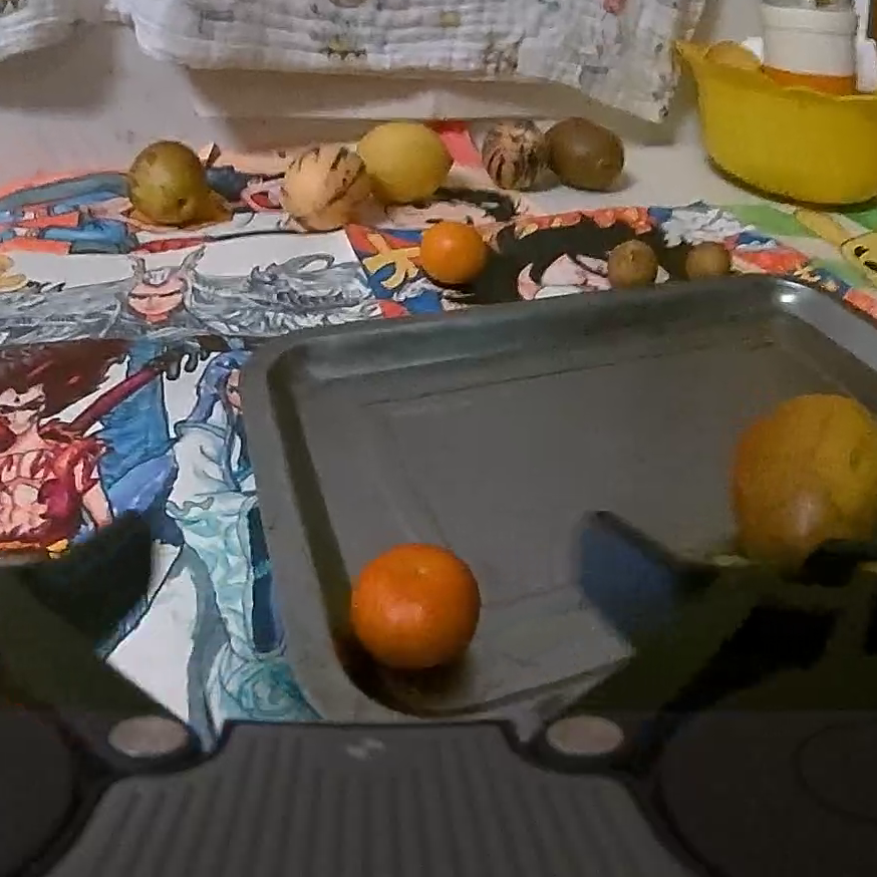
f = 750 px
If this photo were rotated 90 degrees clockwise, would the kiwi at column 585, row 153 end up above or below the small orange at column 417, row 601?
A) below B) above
A)

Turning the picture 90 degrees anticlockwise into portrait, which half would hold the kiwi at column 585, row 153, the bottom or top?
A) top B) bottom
A)

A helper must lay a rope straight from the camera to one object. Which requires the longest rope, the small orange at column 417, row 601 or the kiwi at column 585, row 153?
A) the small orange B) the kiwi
B)

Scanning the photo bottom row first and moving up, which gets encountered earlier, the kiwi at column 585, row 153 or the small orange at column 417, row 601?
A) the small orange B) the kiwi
A)

